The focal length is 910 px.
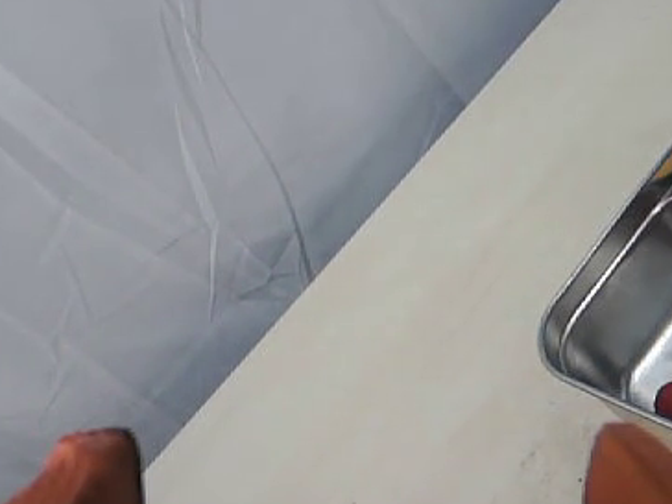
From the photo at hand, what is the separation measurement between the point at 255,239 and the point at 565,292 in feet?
1.25

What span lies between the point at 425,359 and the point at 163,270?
0.27 m

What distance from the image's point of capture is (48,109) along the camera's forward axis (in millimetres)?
672

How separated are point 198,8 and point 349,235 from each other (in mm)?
232

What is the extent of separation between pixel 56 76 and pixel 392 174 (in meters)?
0.29

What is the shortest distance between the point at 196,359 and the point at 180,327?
0.108 ft

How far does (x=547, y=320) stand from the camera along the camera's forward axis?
42.6 centimetres

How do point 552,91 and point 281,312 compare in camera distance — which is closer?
point 552,91

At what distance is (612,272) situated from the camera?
1.445 feet

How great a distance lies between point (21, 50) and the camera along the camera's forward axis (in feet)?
2.15

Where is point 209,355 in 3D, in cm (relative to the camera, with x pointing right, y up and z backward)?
(-10.8, -8.8, -77.6)

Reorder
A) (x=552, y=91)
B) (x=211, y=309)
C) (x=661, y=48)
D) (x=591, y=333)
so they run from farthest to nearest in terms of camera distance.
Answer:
(x=211, y=309) → (x=552, y=91) → (x=661, y=48) → (x=591, y=333)

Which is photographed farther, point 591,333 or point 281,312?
point 281,312

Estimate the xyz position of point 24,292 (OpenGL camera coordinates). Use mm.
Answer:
(-237, -31, -701)

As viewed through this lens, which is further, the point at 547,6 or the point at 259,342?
the point at 547,6

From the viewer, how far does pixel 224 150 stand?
73.4 cm

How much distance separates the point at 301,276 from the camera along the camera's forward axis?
793 millimetres

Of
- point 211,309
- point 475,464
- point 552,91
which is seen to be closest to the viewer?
point 475,464

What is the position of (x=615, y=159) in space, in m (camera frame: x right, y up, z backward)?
(0.177, 0.058, -0.573)

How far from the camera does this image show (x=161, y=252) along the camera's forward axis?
2.412ft

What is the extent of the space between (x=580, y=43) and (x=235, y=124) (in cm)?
27.7

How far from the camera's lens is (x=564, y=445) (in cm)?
45.0

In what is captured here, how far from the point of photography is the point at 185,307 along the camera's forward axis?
0.76 meters
